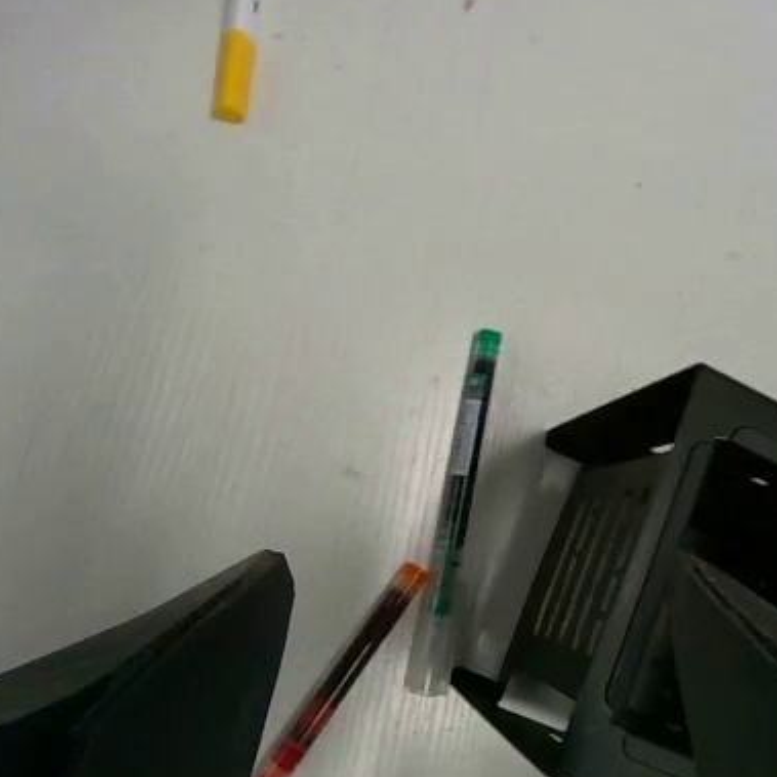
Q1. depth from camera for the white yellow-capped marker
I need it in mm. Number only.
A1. 296

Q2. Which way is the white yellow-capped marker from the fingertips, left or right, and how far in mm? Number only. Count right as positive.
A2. -98

